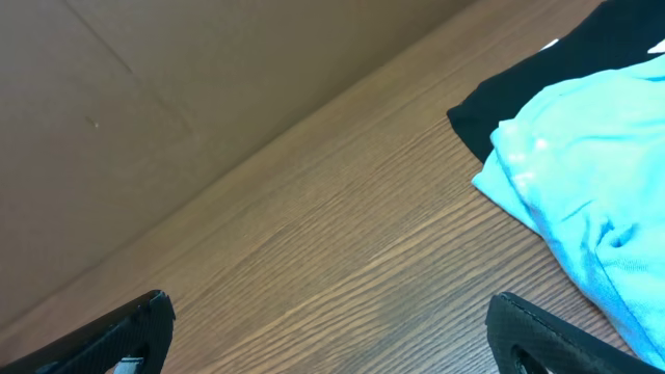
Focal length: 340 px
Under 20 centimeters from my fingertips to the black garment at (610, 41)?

No

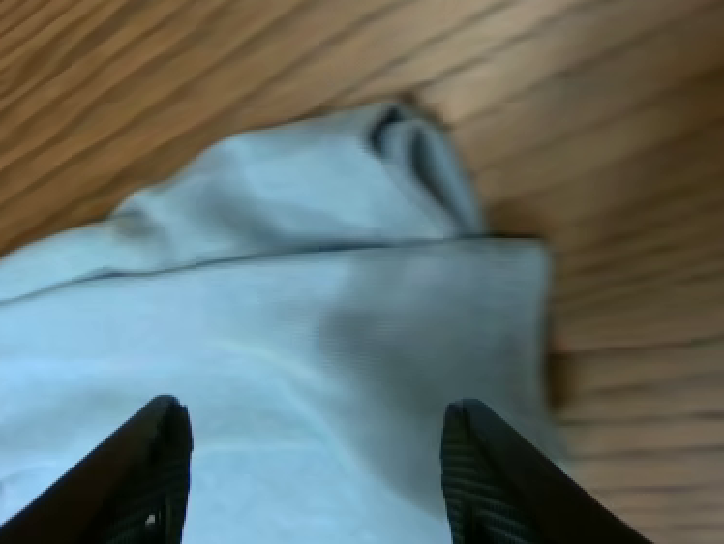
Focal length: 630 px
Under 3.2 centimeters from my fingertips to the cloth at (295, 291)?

No

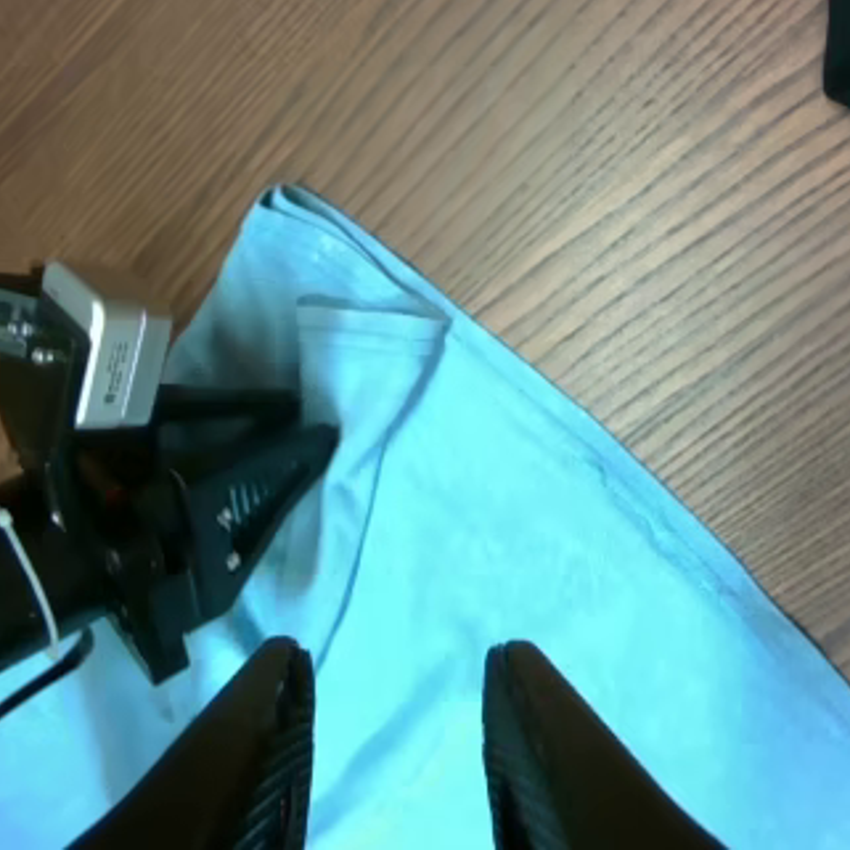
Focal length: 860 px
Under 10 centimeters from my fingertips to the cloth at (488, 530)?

No

